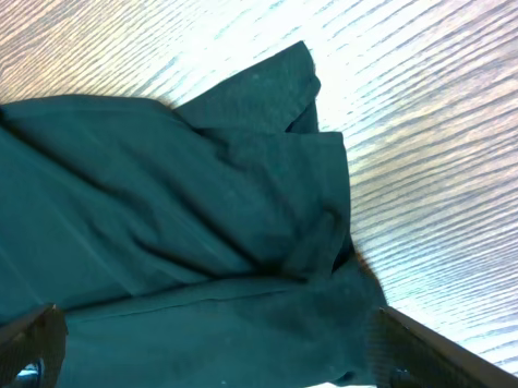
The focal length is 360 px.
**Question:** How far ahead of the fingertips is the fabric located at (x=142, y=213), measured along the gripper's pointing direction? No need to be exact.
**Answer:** Around 20 cm.

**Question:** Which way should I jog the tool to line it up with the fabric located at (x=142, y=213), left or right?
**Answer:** Left.

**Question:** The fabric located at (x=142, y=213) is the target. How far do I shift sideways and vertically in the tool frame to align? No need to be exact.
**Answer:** Left by 6 cm, down by 7 cm.

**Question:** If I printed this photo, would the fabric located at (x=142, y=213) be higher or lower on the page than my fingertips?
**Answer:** Higher.

